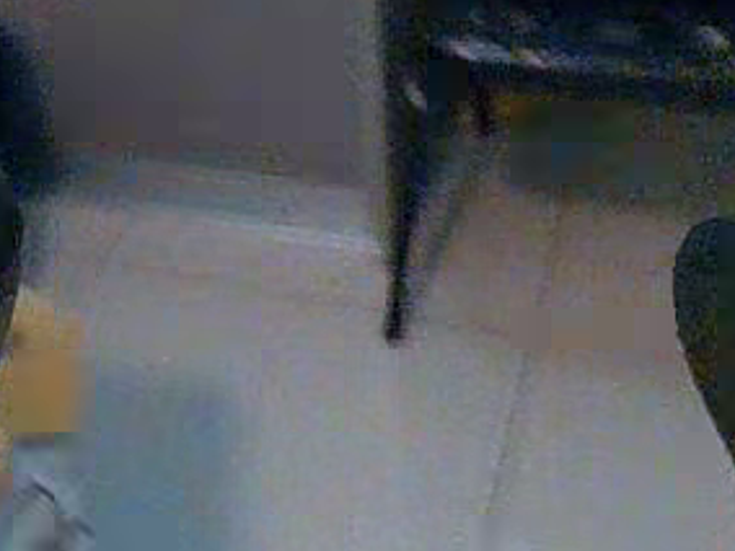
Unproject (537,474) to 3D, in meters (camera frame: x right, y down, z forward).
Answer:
(0.148, 0.174, 0.983)

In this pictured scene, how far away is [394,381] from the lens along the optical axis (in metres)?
1.07

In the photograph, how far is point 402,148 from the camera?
3.595 ft

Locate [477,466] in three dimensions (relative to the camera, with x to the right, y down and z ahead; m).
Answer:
(0.097, 0.170, 0.992)

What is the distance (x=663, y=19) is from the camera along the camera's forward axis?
2.913ft

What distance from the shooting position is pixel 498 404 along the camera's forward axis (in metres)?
1.04

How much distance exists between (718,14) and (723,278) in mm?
855

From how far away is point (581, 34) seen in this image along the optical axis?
0.89 metres

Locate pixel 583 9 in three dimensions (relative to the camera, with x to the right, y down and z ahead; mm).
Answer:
(187, -231, 910)

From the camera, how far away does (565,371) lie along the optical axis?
1.06 meters

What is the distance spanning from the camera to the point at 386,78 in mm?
1067

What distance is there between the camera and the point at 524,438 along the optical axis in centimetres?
100.9

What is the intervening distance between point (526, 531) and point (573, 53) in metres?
0.41

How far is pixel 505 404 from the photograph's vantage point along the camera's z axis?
1035mm
